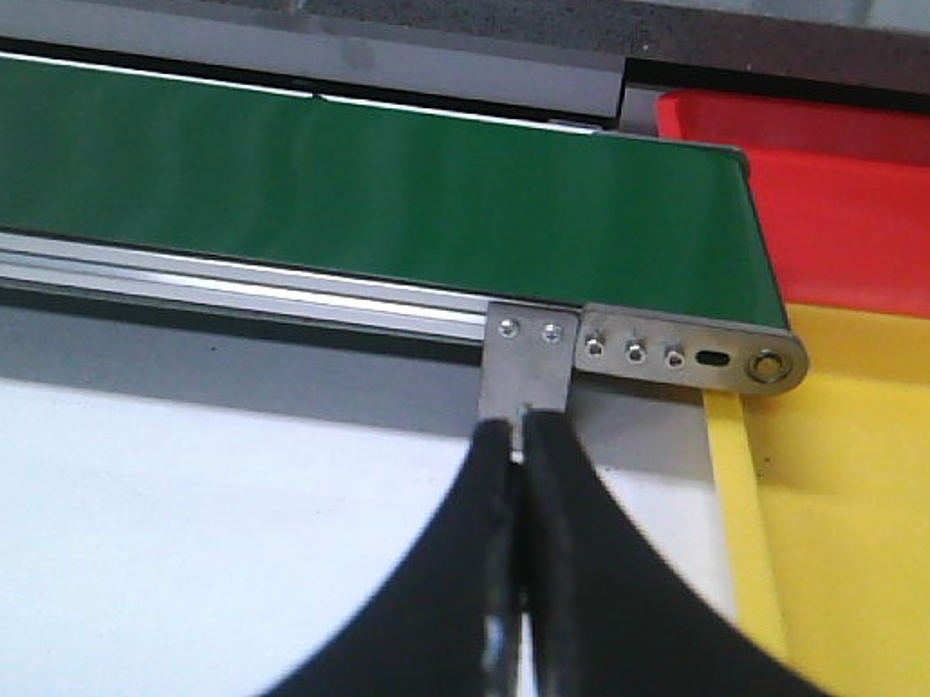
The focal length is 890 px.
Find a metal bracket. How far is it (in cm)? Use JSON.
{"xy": [528, 349], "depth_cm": 32.3}
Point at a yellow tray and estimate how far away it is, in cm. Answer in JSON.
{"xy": [909, 497], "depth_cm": 34.2}
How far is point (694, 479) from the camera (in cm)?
34.3
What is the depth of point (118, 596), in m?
0.28
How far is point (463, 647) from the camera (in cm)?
6.6
